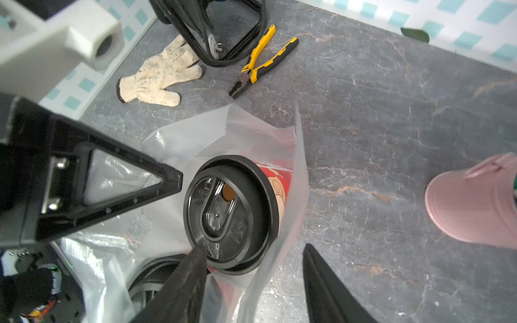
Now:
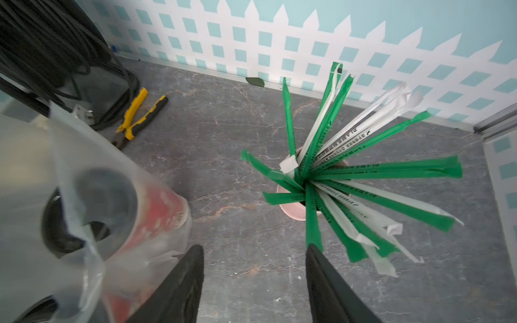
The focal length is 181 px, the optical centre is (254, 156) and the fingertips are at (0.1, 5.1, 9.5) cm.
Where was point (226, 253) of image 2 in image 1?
[343, 237]
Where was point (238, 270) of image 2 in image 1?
[356, 261]
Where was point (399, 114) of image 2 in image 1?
out of view
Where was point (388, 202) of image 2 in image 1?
out of view
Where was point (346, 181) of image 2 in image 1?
out of view
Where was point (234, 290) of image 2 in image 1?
[348, 279]
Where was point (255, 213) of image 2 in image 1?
[389, 206]
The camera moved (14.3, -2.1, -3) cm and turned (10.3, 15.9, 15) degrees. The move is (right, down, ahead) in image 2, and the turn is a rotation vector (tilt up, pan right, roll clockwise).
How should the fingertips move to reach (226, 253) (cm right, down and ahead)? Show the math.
Match in image 1: (343, 237)
Lens distortion: small
With the camera's turn undone = (343, 237) rotated by (-10.3, -15.9, -15) degrees = (313, 248)
Parallax in x = 313 − 226 = 87 px
Pixels from centre = 313 − 254 = 59 px
Depth = (focal length × move right − pixels from centre × move ahead) / parallax = (181 × 14.3 − 59 × (-3)) / 87 = (2588.3 − (-177)) / 87 = 2765.3 / 87 = 31.8 cm
Right of the camera ≈ -4.9 cm
Down from the camera ≈ 15.9 cm
Offset = (right, down, depth) − fingertips = (-4.9, 15.9, 31.8) − (0.1, 5.1, 9.5) = (-5.0, 10.8, 22.3) cm
Is that point where the fingertips would close? no
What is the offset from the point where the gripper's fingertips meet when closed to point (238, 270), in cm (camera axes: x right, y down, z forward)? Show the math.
Match in image 1: (356, 261)
Lens distortion: small
With the camera's turn undone = (356, 261) rotated by (-10.3, -15.9, -15) degrees = (331, 267)
Parallax in x = 331 − 238 = 93 px
Pixels from centre = 331 − 254 = 77 px
Depth = (focal length × move right − pixels from centre × move ahead) / parallax = (181 × 14.3 − 77 × (-3)) / 93 = (2588.3 − (-231)) / 93 = 2819.3 / 93 = 30.3 cm
Right of the camera ≈ -2.6 cm
Down from the camera ≈ 17.8 cm
Offset = (right, down, depth) − fingertips = (-2.6, 17.8, 30.3) − (0.1, 5.1, 9.5) = (-2.7, 12.7, 20.8) cm
Is that point where the fingertips would close? no
